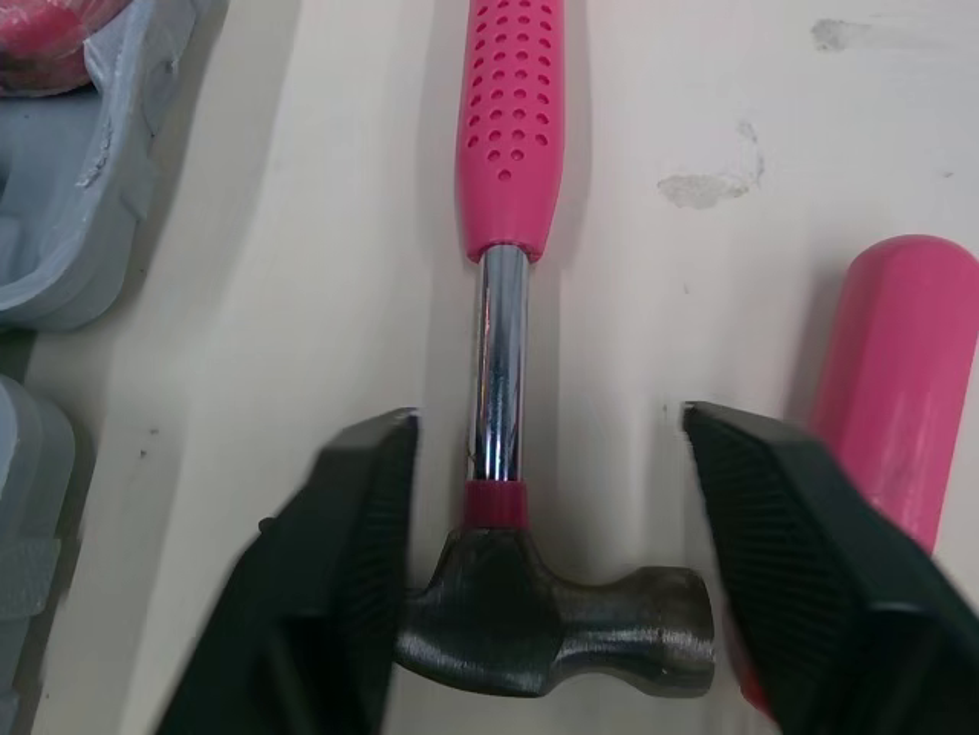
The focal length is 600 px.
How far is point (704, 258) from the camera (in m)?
0.118
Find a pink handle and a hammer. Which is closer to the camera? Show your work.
Pink handle: pixel (511, 118), depth ≈ 11.6 cm
Hammer: pixel (497, 627), depth ≈ 9.0 cm
Depths: 9.0 < 11.6
Closer: hammer
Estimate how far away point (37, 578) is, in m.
0.099
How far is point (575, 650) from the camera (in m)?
0.090
